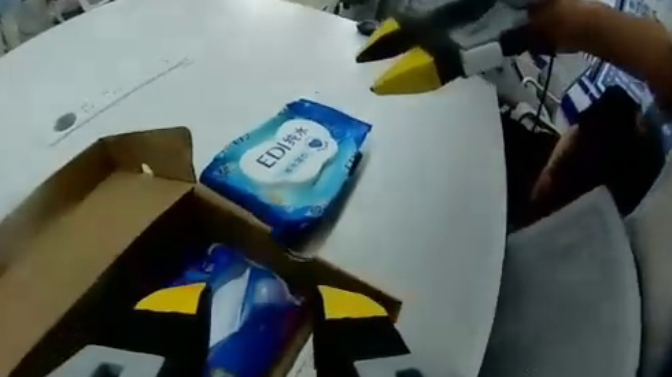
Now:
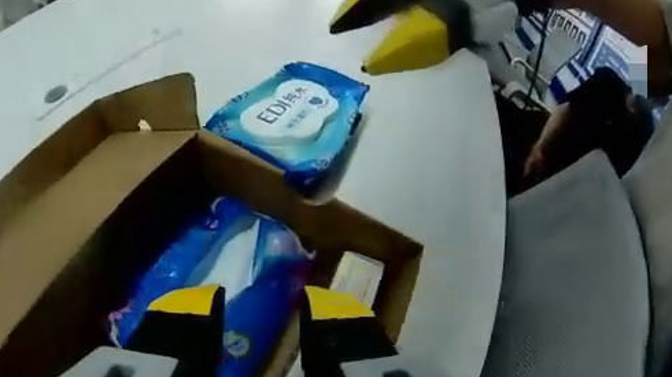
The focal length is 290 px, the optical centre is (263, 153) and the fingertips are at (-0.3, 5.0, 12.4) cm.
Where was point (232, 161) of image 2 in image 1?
[225, 215]
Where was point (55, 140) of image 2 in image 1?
[63, 175]
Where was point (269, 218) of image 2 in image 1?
[260, 267]
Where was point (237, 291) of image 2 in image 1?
[225, 334]
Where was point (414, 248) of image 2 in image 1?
[392, 306]
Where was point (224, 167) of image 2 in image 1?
[218, 219]
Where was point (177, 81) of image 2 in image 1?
[174, 134]
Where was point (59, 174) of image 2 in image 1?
[69, 207]
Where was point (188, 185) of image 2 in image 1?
[187, 230]
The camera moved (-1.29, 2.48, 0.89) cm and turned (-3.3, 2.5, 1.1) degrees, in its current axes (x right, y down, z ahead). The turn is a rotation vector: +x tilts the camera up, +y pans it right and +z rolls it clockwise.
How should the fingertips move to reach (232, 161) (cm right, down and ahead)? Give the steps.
Match in image 1: (225, 215)
Lens distortion: small
Corrected for the turn = (225, 215) rotated by (3.3, -2.5, -1.1) degrees = (214, 199)
Disparity in y = 199 - 161 = 38 px
Pixels from centre = 199 - 153 = 46 px
Depth = (focal length * move down - pixels from centre * move ahead) / disparity = (290 * 2.48 - 46 * 0.89) / 38 = (719.2 - 40.94) / 38 = 678.26 / 38 = 17.8 cm
Right of the camera = (x - centre x) * depth / focal length = (232 - 263) * 17.8 / 290 = -1.9 cm
Down from the camera = (y - centre y) * depth / focal length = (161 - 153) * 17.8 / 290 = 0.5 cm
From the fingertips = (right, down, depth) - fingertips = (-1.9, 0.5, 17.8) - (-0.3, 5.0, 12.4) = (-1.6, -4.5, 5.4) cm
Between the fingers? no
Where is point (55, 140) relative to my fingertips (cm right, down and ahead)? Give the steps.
Match in image 1: (63, 175)
Lens distortion: too large to triangulate
Depth ≈ 22.4 cm
Right of the camera ≈ -19.8 cm
Down from the camera ≈ -1.3 cm
From the fingertips = (right, down, depth) - fingertips = (-19.8, -1.3, 22.4) - (-0.3, 5.0, 12.4) = (-19.5, -6.3, 10.0) cm
Between the fingers? no
